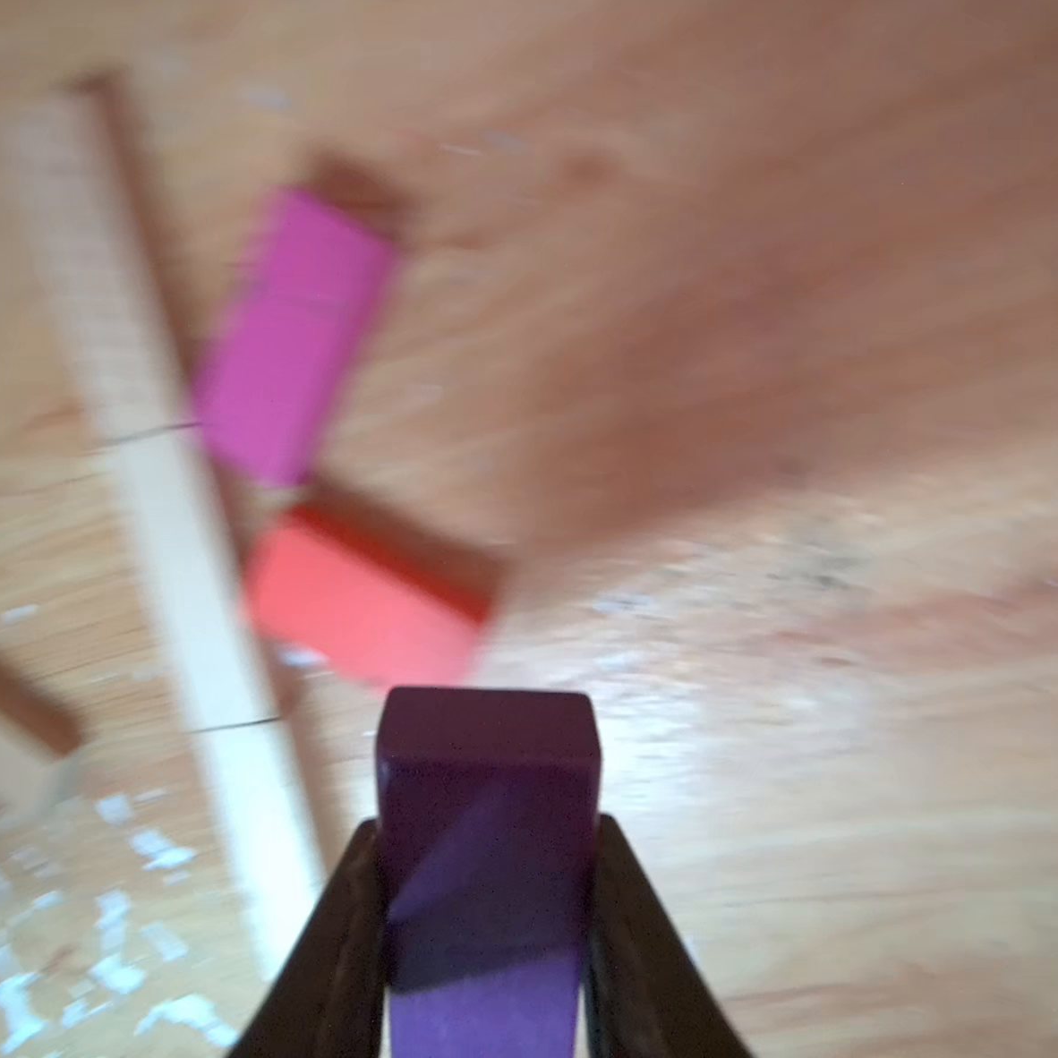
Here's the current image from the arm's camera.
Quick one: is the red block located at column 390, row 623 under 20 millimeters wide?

nope

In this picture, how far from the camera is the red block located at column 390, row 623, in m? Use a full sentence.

The camera sees the red block located at column 390, row 623 at a depth of 0.150 meters.

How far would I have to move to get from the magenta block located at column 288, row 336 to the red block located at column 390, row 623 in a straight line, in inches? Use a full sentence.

The red block located at column 390, row 623 lies at a distance from the magenta block located at column 288, row 336 of about 2.7 inches.

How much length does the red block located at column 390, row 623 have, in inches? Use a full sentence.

The object referred to as the red block located at column 390, row 623 is roughly 2.4 inches long.

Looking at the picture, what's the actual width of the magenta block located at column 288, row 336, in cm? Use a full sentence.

The physical width of the magenta block located at column 288, row 336 comes out to 3.2 centimeters.

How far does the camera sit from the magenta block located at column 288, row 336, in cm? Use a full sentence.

The magenta block located at column 288, row 336 lies at roughly 14.3 centimeters from the camera.

